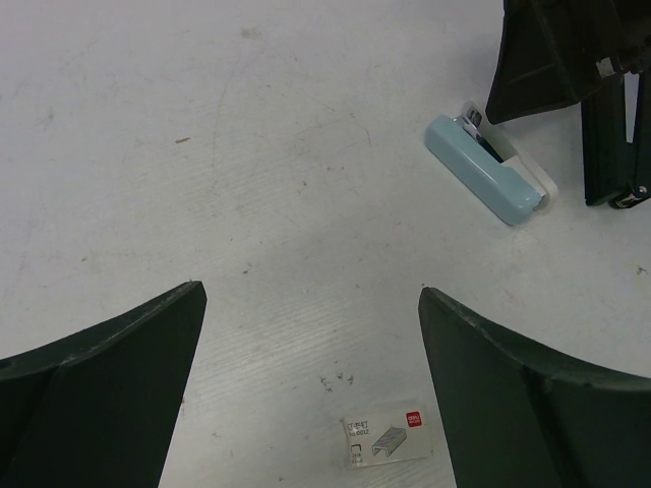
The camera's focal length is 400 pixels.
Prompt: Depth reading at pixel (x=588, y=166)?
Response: 0.318 metres.

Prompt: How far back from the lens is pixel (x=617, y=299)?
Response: 0.286 metres.

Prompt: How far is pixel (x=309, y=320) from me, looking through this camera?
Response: 0.284 metres.

